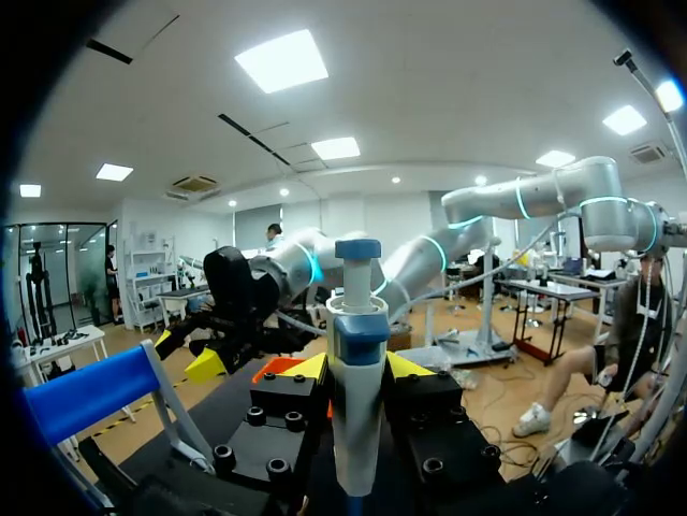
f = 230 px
the spot at pixel (312, 162) depth from viewpoint: 11.0 ft
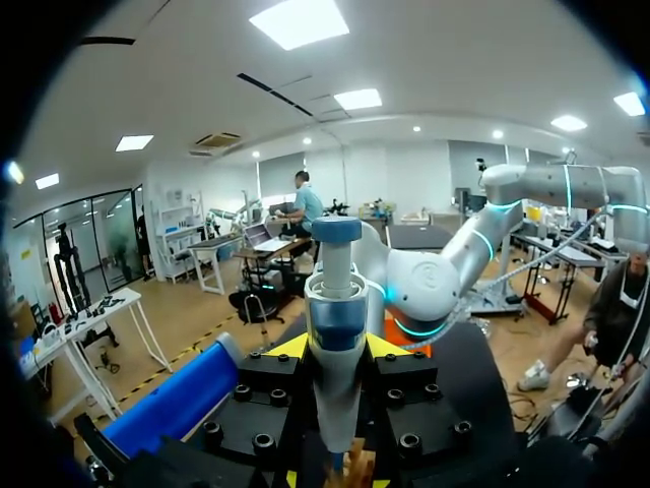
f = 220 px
the spot at pixel (289, 144) depth from viewpoint: 14.7 ft
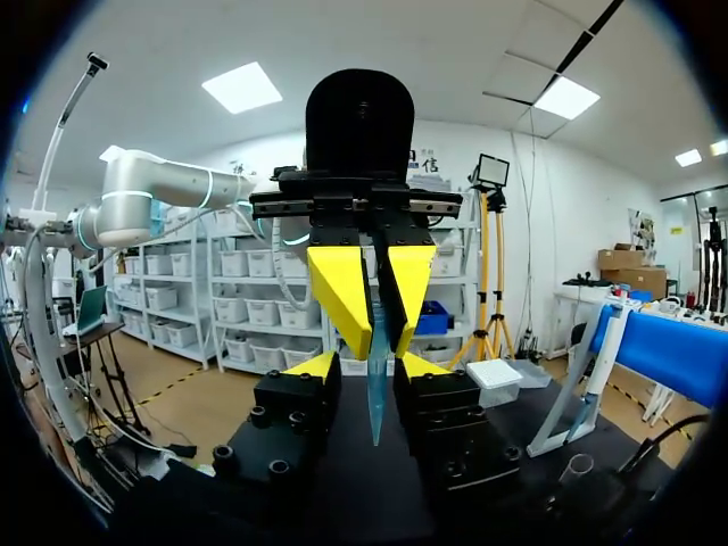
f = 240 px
the spot at pixel (506, 316) depth from viewpoint: 7.2 ft
